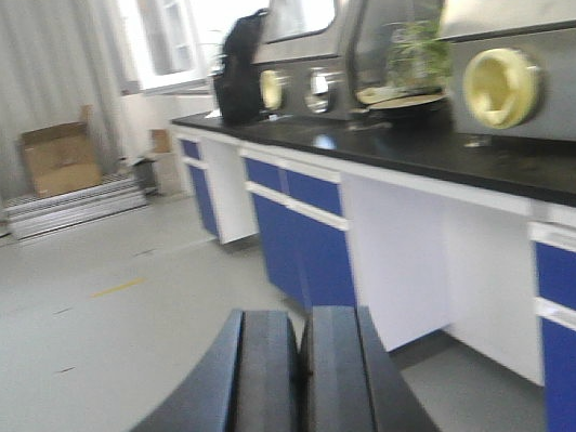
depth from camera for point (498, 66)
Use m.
1.01 m
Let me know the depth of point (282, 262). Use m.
2.12 m
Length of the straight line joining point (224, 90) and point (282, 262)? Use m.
0.75 m
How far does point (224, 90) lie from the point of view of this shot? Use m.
2.20 m
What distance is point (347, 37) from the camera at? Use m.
1.55 m
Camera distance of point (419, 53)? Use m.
1.60 m
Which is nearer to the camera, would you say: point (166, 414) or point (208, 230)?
point (166, 414)
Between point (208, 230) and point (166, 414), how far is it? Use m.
3.06 m
